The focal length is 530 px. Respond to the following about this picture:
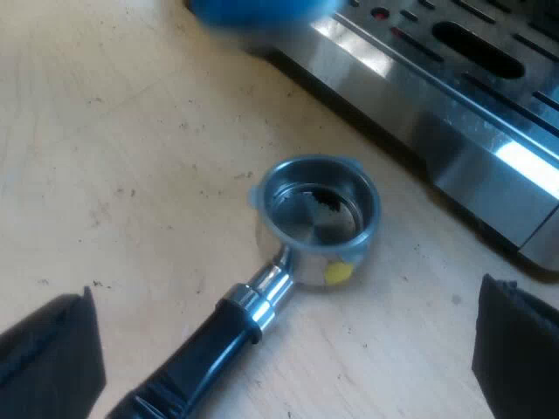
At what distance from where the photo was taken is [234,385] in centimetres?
23.6

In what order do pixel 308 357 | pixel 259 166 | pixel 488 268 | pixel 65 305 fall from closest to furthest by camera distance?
pixel 65 305 < pixel 308 357 < pixel 488 268 < pixel 259 166

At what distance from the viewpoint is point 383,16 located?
30.9 cm

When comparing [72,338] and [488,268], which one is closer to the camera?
[72,338]

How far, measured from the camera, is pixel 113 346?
0.244 meters

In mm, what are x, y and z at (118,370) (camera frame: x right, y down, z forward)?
(-75, 67, 239)

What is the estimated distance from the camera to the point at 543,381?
0.085 m

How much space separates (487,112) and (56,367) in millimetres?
231

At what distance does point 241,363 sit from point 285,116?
15.6cm

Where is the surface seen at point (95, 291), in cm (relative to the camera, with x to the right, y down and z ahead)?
(-9.3, 3.5, 26.0)

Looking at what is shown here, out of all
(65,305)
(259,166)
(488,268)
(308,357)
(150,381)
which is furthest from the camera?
(259,166)

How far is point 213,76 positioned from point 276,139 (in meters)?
0.067

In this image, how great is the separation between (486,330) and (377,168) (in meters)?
0.209

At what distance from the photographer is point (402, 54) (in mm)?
282

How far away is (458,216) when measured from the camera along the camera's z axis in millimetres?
289

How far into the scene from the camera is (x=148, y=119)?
324 millimetres

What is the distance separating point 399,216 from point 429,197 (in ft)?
0.073

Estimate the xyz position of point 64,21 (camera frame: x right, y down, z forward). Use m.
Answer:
(-0.155, -0.137, 0.373)

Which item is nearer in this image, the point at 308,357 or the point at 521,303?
the point at 521,303

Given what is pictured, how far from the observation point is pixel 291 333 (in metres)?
0.250

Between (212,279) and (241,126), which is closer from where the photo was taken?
(212,279)

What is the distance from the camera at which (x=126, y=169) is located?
0.990 feet

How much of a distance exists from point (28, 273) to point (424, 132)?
0.693 feet
